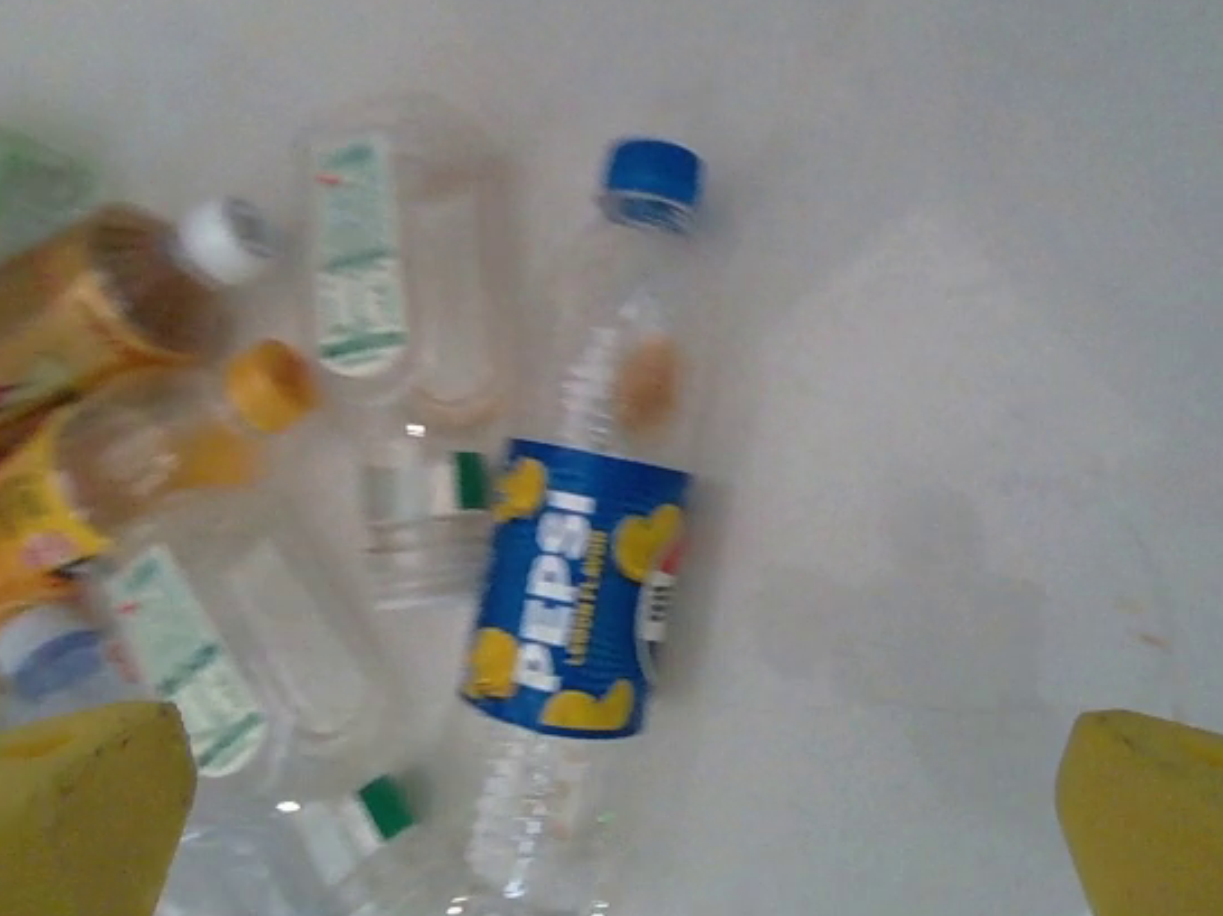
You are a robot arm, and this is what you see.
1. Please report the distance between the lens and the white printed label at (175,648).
27.9 cm.
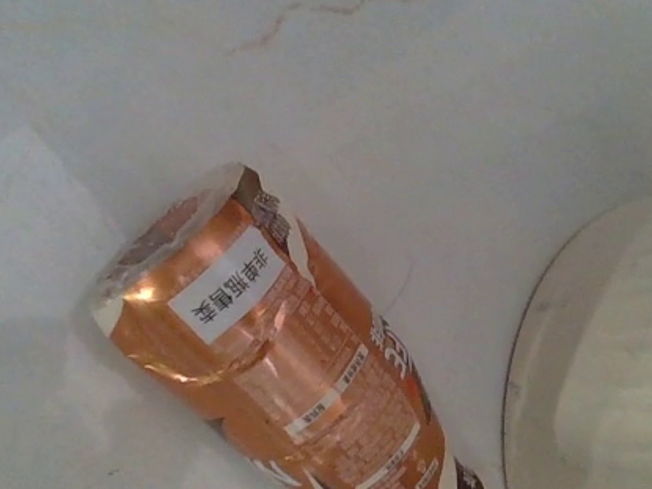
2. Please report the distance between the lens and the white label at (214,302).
14.1 cm.
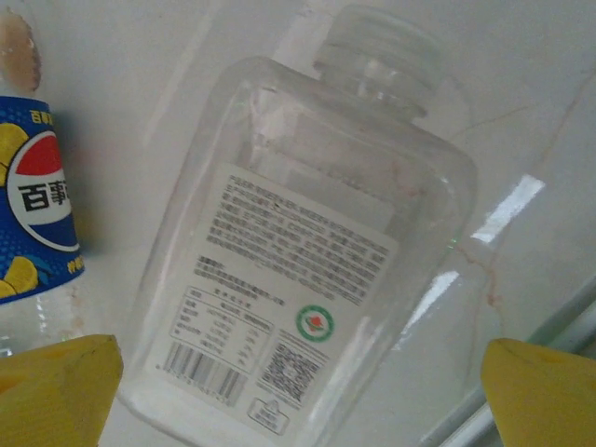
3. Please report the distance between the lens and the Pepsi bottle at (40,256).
14.4 cm.
